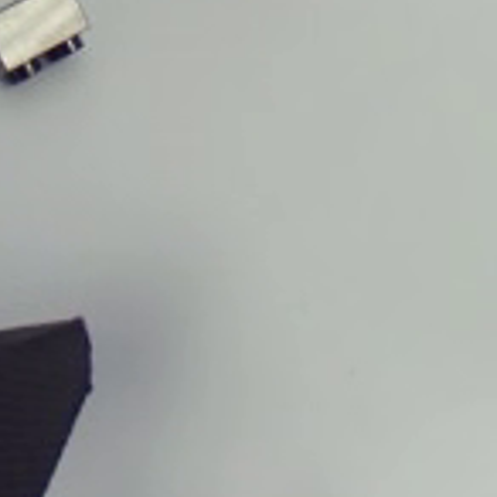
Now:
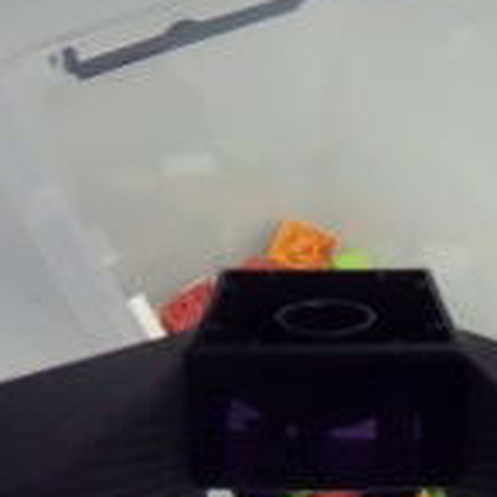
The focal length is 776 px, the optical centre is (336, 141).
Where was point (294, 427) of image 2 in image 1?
moved
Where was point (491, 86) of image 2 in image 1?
out of view
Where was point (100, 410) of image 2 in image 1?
on the gripper
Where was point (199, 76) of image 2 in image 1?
out of view
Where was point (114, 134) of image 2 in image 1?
out of view
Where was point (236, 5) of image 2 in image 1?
out of view
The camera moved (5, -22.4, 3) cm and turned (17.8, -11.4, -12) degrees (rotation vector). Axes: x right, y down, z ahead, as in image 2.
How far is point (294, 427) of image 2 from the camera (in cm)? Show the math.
Match in image 1: it moved, so can't triangulate
Depth ≈ 8.7 cm
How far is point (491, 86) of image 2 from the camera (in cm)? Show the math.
Match in image 1: out of view, so can't triangulate
Depth ≈ 30.9 cm
